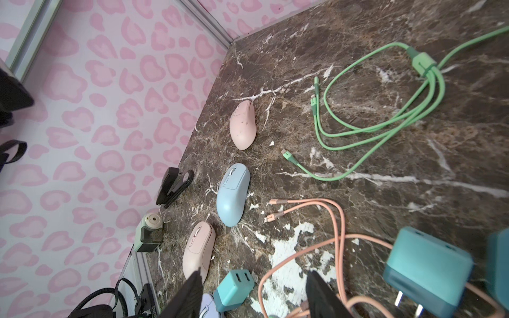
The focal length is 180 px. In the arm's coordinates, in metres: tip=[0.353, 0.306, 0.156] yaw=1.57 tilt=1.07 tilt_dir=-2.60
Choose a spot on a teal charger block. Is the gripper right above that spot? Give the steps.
Teal charger block: pixel (428, 268)
Going straight down, the gripper lands at: (343, 249)
Error right in the picture: about 0.065 m
Error up in the picture: about -0.009 m
Picture right, in the arm's axes = (cos(yaw), sin(yaw)) = (cos(1.57), sin(1.57)) = (0.001, 1.000)
Picture up, in the arm's axes = (-sin(yaw), cos(yaw)) = (-1.000, 0.001)
Move = error right * picture right + error up * picture up = 0.065 * (0.001, 1.000) + (-0.009) * (-1.000, 0.001) = (0.009, 0.065) m
Target = tip + move = (0.353, 0.306) + (0.009, 0.065) = (0.362, 0.371) m
Distance to move = sqrt(0.009^2 + 0.065^2) = 0.066 m
Lined up (within 0.02 m)? 0.066 >= 0.02, so no
